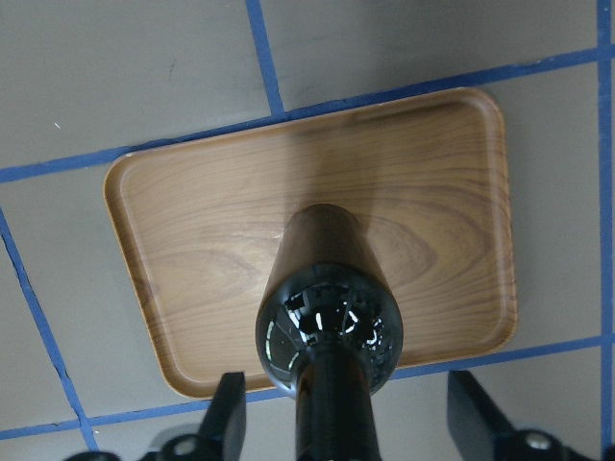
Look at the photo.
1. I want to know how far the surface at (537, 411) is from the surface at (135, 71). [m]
about 0.46 m
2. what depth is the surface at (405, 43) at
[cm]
about 32 cm
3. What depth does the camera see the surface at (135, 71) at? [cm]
about 33 cm
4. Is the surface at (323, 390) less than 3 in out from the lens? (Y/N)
N
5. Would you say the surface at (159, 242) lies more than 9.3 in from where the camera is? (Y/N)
Y
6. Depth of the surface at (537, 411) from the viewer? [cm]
about 42 cm
